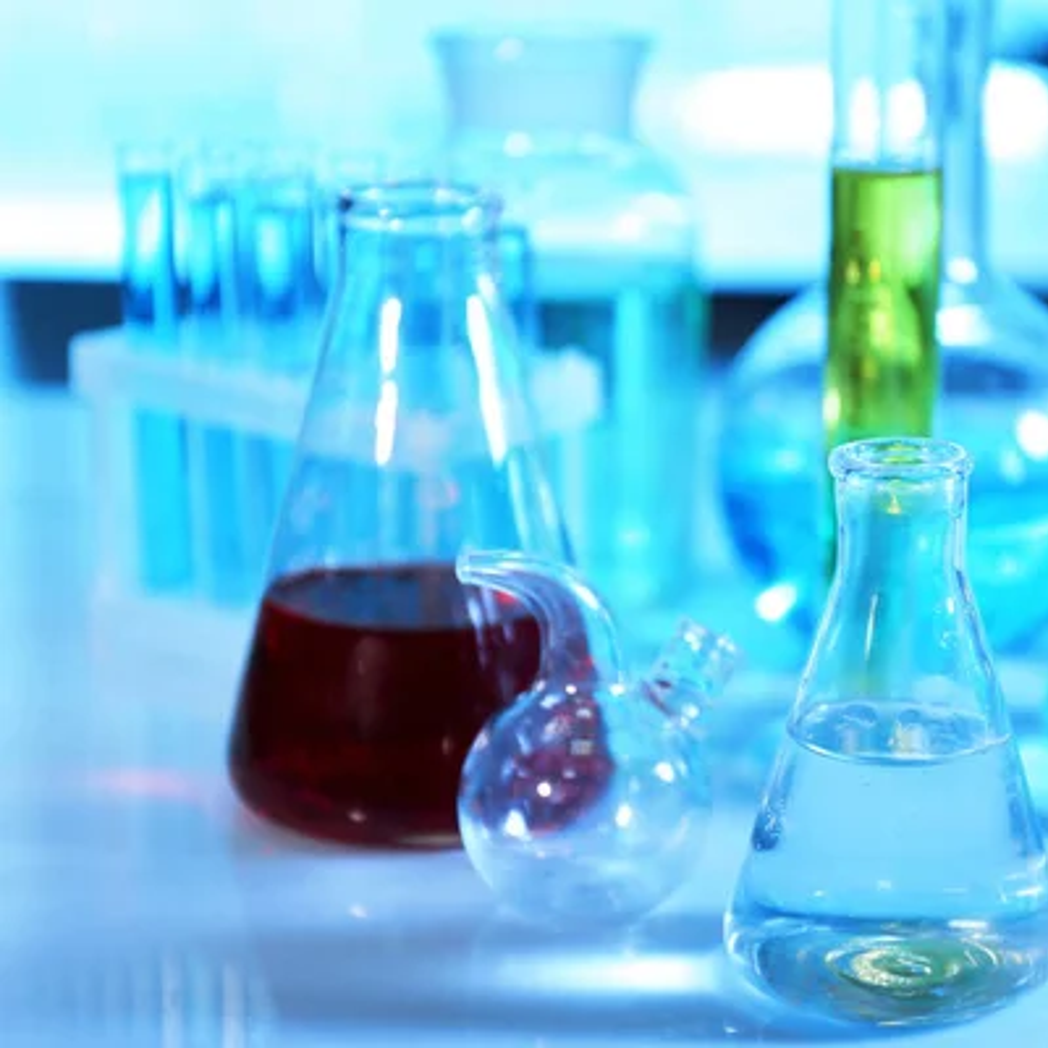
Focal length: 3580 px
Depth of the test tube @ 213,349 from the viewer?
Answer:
925 mm.
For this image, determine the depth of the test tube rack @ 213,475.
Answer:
930 mm.
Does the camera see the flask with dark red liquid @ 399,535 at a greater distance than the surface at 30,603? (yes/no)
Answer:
No.
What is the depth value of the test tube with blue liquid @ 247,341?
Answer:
926 mm.
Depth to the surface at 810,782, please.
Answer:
751 mm.
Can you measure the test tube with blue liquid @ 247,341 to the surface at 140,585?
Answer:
73 mm.
